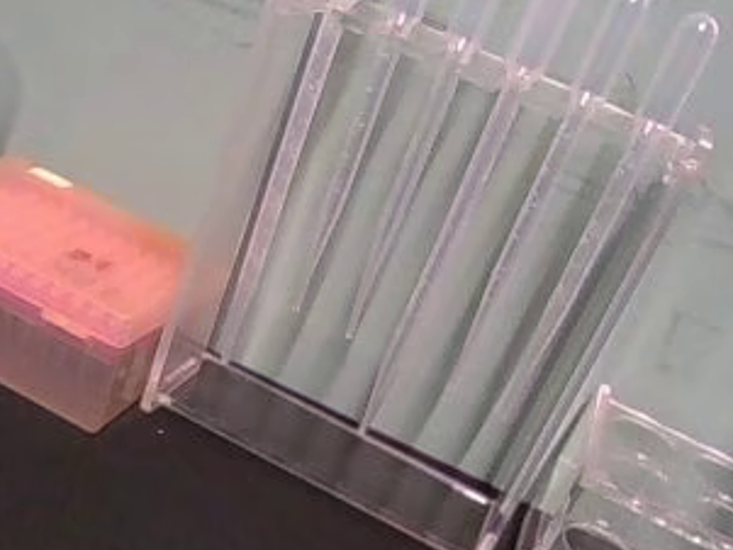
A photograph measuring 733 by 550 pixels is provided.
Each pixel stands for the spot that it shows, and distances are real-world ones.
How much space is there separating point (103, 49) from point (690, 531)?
12.44 inches

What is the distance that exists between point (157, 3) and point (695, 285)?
0.25m

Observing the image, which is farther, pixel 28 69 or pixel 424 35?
pixel 28 69

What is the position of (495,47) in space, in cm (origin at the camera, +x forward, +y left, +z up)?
(37.6, -5.0, 8.8)

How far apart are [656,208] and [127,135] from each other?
0.23 meters

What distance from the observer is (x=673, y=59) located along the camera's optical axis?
0.36m

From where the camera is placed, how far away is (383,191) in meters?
0.41

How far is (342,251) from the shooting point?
42.6cm

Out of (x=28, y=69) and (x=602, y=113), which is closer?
(x=602, y=113)

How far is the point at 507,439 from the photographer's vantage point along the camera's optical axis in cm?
42.8

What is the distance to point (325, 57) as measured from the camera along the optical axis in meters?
0.40

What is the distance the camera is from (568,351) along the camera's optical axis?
1.336 ft

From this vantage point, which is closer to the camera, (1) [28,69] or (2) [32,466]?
(2) [32,466]

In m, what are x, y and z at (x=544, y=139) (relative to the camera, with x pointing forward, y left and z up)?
(0.383, -0.070, 0.053)

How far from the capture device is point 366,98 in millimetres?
398

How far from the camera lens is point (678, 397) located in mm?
400

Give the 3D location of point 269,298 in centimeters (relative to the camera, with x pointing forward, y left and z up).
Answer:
(44.1, 4.5, -1.1)

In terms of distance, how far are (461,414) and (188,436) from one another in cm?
12.2

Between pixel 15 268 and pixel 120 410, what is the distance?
2.72 inches

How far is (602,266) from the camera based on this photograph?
39.3 centimetres

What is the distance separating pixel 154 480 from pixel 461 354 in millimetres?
142
